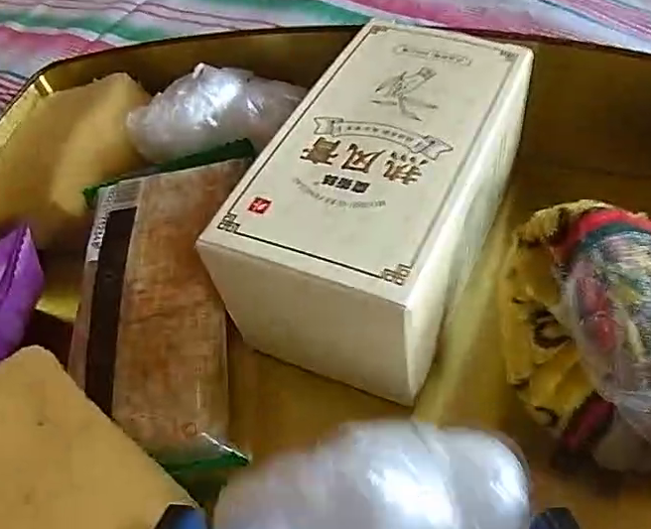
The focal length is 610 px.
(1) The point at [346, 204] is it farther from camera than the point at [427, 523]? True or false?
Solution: true
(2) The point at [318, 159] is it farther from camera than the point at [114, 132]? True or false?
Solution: false
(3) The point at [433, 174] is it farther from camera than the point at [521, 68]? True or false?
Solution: false
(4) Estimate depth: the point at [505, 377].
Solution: 16.1 centimeters, roughly.
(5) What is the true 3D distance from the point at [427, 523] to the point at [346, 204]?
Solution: Roughly 6.9 centimeters.
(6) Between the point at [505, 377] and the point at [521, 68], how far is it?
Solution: approx 8.6 centimeters
